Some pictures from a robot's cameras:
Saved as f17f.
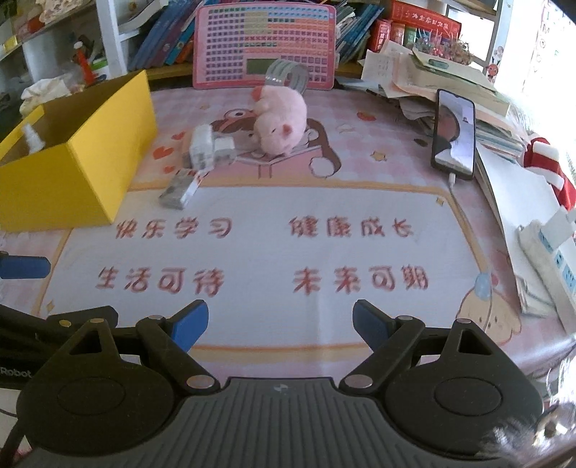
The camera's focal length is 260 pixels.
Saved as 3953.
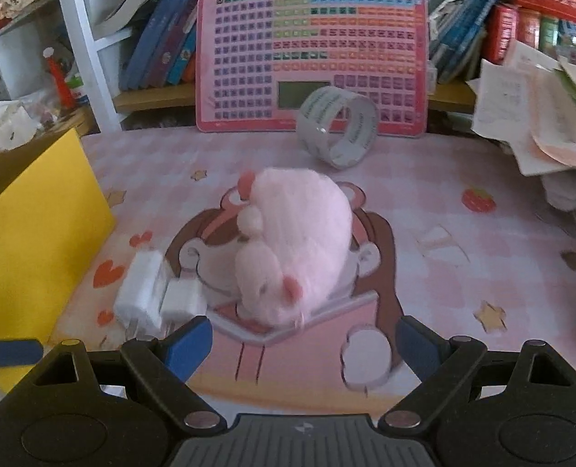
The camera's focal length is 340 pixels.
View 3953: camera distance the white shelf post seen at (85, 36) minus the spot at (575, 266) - 198mm
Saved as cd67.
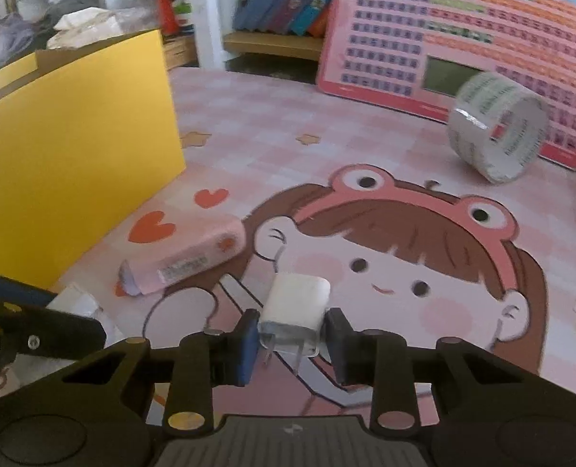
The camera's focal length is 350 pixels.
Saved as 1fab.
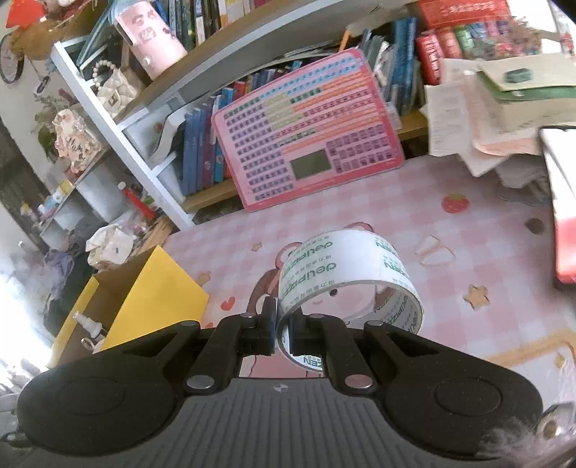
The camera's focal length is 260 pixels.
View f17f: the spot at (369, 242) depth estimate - 267mm
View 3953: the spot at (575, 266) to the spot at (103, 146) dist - 657mm
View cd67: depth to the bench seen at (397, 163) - 278mm
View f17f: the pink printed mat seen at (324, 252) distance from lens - 258mm
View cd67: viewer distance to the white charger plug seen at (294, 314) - 135mm
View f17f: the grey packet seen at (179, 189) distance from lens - 288mm
